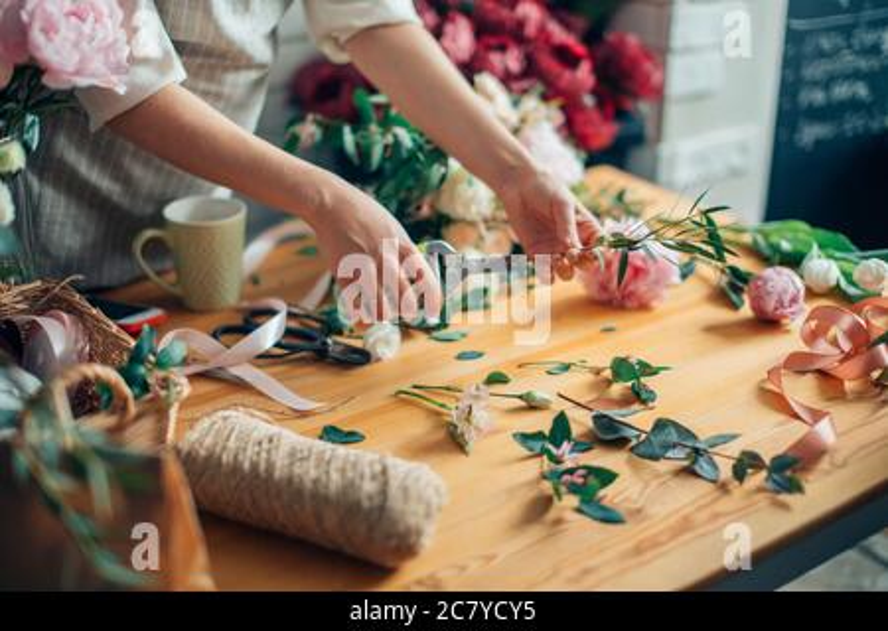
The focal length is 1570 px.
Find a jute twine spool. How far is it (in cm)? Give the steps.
Location: (312, 488)
Edge pixels: (178, 448), (435, 523)
Span in pixels = √((435 - 178)² + (523 - 448)²) = 268 px
Physical span ≈ 19.1 cm
Depth = focal length × physical span / span in pixels = 1570 × 19.1 / 268 = 111.9 cm
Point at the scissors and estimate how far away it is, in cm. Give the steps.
Location: (298, 338)
Edge pixels: (218, 328), (371, 355)
Span in pixels = √((371 - 218)² + (355 - 328)²) = 155 px
Physical span ≈ 14.3 cm
Depth = focal length × physical span / span in pixels = 1570 × 14.3 / 155 = 144.8 cm
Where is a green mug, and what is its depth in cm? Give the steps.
Location: (202, 251)
Edge pixels: (198, 198), (204, 310)
Span in pixels = √((204 - 198)² + (310 - 198)²) = 112 px
Physical span ≈ 10.5 cm
Depth = focal length × physical span / span in pixels = 1570 × 10.5 / 112 = 147.2 cm
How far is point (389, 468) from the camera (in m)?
1.121
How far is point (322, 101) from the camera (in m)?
1.893
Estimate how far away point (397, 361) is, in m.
1.398
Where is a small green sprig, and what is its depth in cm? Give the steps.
Location: (693, 450)
Edge pixels: (559, 395), (804, 486)
Span in pixels = √((804 - 559)² + (486 - 395)²) = 261 px
Physical span ≈ 20.7 cm
Depth = focal length × physical span / span in pixels = 1570 × 20.7 / 261 = 124.5 cm
